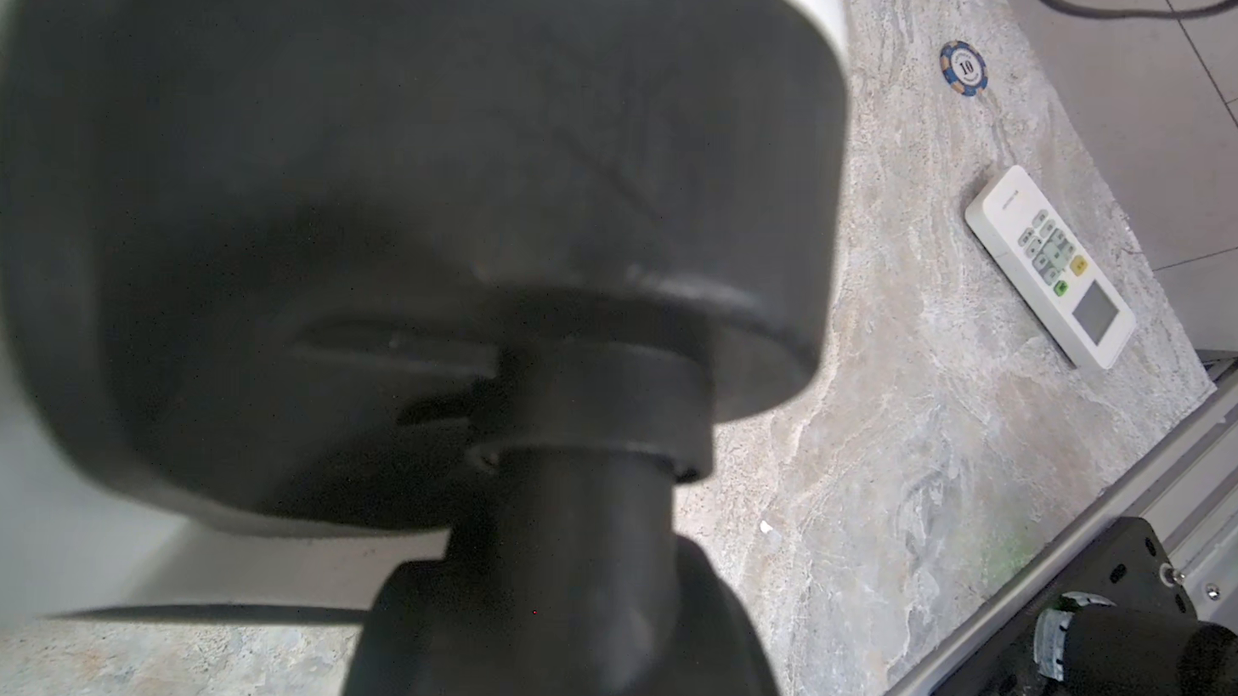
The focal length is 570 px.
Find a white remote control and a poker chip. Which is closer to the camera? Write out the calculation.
White remote control: pixel (1012, 217), depth ~ 38.3 cm
Poker chip: pixel (961, 61), depth ~ 42.1 cm
Compare the depths: 38.3 < 42.1
Closer to the camera: white remote control
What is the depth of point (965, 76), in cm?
41.9
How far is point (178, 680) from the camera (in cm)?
22.2
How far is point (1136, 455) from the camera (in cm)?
39.4
